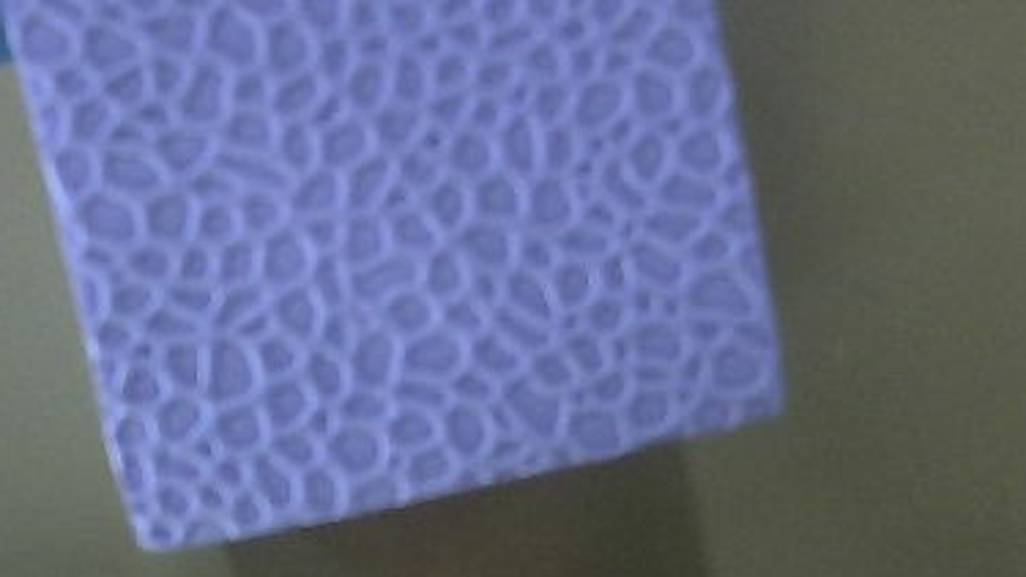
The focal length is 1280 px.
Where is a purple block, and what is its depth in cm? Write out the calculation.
Pixel: (376, 77)
Edges: (55, 218), (729, 75)
Span in pixels = √((729 − 55)² + (218 − 75)²) = 689 px
Actual span ≈ 5.8 cm
Depth = focal length × actual span ÷ span in pixels = 1280 × 5.8 ÷ 689 = 10.8 cm
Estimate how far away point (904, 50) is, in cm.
17.2
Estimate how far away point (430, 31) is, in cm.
10.6
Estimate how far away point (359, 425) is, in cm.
11.0
